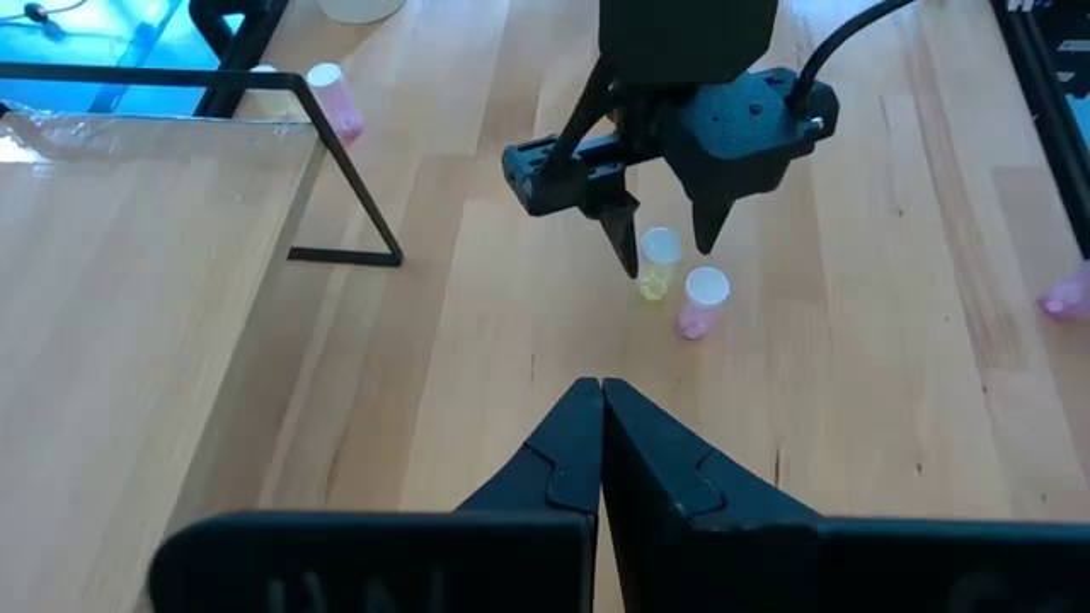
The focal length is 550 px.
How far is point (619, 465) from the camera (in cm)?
8.4
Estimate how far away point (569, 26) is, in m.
0.549
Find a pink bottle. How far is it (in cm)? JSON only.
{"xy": [324, 77], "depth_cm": 44.8}
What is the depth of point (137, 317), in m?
0.257
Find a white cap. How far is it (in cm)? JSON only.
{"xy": [705, 283], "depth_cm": 34.1}
